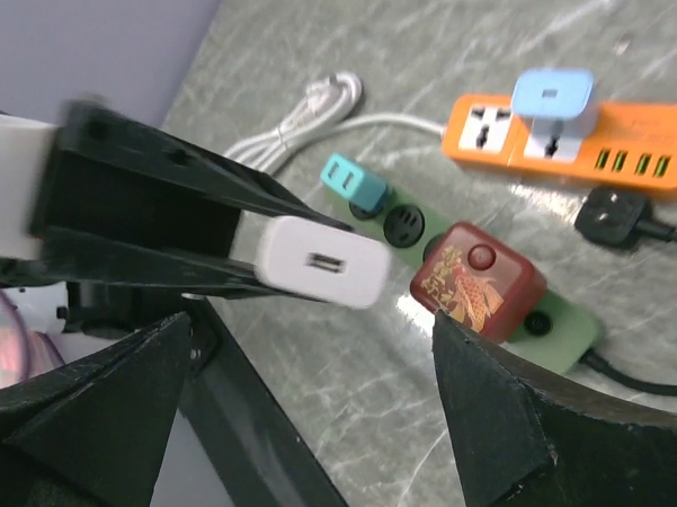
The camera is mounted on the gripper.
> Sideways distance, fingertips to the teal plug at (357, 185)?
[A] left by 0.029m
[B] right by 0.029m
B
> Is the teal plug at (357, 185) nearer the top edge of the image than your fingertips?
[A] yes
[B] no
A
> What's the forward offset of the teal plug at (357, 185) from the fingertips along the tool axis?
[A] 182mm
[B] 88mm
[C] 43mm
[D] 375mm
A
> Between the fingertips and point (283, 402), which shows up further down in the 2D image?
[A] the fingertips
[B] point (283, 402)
B
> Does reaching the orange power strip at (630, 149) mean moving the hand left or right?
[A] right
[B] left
A
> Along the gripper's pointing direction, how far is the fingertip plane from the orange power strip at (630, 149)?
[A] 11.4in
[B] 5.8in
B
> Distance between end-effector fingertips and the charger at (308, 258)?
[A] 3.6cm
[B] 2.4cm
B
